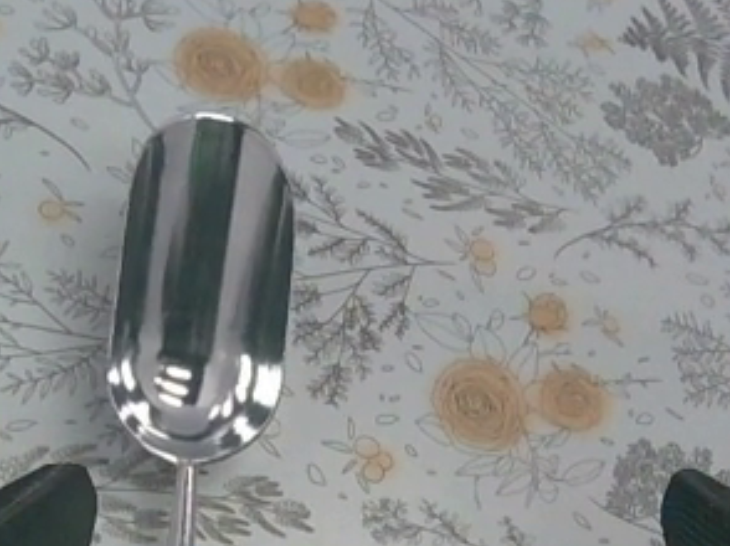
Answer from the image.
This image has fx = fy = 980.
the spot at (98,80) distance to camera: 40.7 centimeters
measured depth of the spot at (574,286): 42.2 centimeters
Distance (the spot at (574,286), the spot at (60,229)): 21.2 centimeters
measured distance the spot at (98,80) to the spot at (666,452): 27.8 centimeters
the spot at (433,145) observed depth: 43.9 centimeters
the spot at (60,229) depth estimate: 36.8 centimeters
